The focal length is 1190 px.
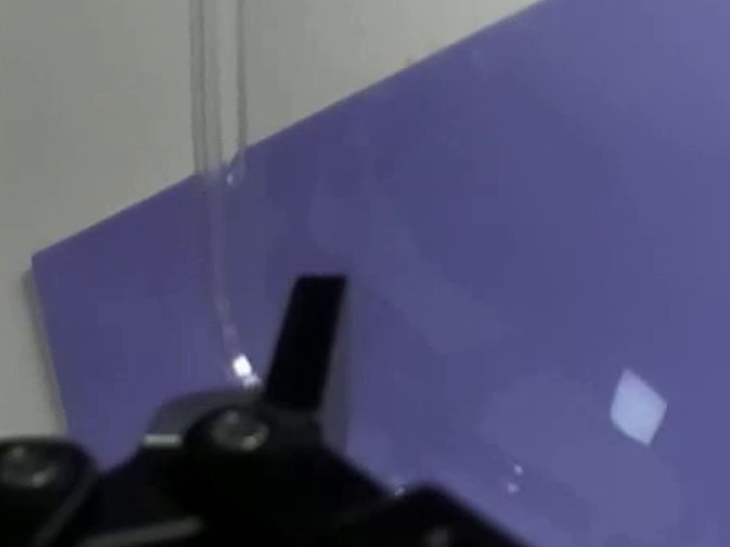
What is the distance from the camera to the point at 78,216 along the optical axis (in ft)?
1.161

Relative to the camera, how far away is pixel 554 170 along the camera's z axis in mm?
257

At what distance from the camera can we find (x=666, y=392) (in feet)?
0.794

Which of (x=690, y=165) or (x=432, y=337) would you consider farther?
(x=432, y=337)

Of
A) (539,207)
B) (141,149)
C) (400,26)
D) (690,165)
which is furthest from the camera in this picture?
(141,149)

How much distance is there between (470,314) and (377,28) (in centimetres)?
7.4

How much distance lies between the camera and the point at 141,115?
13.31 inches

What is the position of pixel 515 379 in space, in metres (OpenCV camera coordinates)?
(0.034, 0.023, 0.263)

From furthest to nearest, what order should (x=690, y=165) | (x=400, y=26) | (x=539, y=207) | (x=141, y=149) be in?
(x=141, y=149)
(x=400, y=26)
(x=539, y=207)
(x=690, y=165)

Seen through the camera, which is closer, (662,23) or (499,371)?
(662,23)

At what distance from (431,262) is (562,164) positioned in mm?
40

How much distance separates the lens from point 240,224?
313mm

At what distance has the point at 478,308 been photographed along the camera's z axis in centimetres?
26.9

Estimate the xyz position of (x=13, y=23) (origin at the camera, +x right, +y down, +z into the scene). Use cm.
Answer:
(-10.9, -7.8, 37.4)

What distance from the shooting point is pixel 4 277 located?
0.374 meters

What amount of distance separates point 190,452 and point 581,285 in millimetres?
152

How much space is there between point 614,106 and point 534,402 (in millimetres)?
67

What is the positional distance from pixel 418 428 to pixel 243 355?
5.7 centimetres

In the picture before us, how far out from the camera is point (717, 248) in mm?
235

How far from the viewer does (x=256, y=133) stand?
31.1cm

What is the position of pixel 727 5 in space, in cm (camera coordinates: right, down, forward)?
(7.4, -5.4, 23.3)

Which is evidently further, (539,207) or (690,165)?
(539,207)

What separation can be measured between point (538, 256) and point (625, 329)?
1.01 inches
